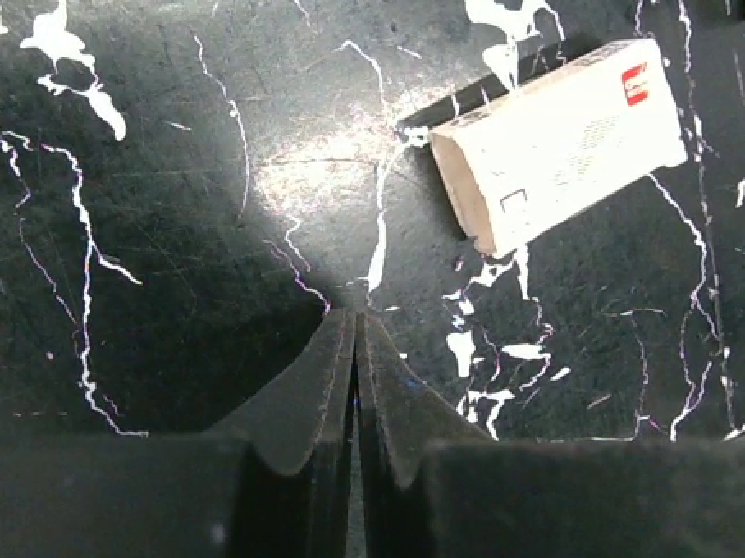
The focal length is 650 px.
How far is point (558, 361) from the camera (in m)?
0.188
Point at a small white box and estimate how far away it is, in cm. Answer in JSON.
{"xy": [555, 146], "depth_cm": 14.4}
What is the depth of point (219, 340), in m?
0.151
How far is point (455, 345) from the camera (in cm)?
17.4
